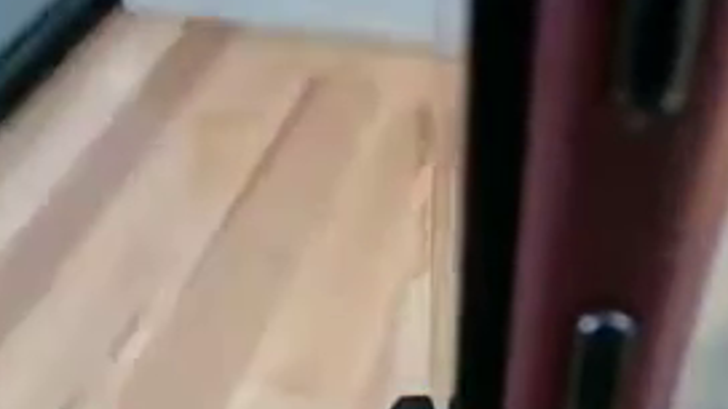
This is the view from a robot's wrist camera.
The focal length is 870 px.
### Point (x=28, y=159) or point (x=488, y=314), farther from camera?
Point (x=28, y=159)

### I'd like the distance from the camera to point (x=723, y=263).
348 mm

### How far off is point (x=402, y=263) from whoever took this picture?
360 mm

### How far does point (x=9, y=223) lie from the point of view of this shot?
392 mm

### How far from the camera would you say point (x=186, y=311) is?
347 mm

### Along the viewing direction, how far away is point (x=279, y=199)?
393 mm

